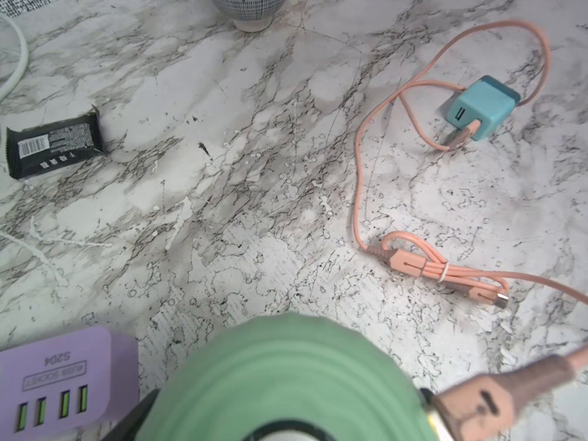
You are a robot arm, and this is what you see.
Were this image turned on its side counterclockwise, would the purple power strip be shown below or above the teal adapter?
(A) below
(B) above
(A)
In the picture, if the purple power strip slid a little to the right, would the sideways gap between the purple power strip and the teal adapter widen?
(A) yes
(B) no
(B)
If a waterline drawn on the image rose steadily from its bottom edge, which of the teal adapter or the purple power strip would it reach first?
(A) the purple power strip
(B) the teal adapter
(A)
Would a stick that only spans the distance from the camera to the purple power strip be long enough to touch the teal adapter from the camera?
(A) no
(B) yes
(A)
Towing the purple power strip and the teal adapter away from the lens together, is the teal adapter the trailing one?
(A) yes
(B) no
(B)
